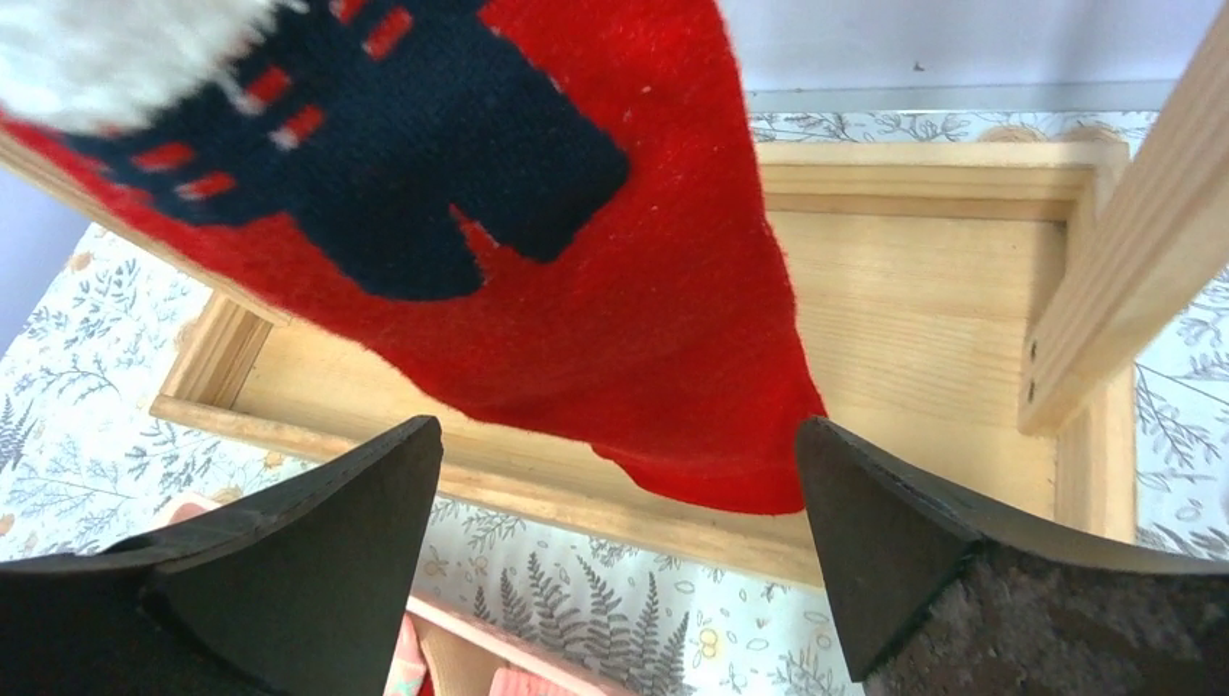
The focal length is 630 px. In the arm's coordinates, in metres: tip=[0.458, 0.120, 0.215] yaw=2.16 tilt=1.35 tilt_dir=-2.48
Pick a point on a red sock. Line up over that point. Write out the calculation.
Red sock: pixel (476, 192)
Where the gripper would land: (728, 542)
Offset right in the image ≈ 0.012 m, after correcting for the viewing angle (in raw pixels, the point is left of the landing spot)
Offset up in the image ≈ 0.000 m
Image right, in the arm's axes = (cos(yaw), sin(yaw)) = (cos(2.16), sin(2.16)) = (-0.556, 0.831)
Image up, in the arm's axes = (-sin(yaw), cos(yaw)) = (-0.831, -0.556)
Move = offset right * image right + offset up * image up = 0.012 * (-0.556, 0.831) + 0.000 * (-0.831, -0.556) = (-0.007, 0.010) m
New position = tip + move = (0.458, 0.120) + (-0.007, 0.010) = (0.451, 0.130) m
Distance to move = sqrt((-0.007)^2 + 0.010^2) = 0.012 m
Lined up to begin with (within 0.02 m)? 0.012 < 0.02, so yes
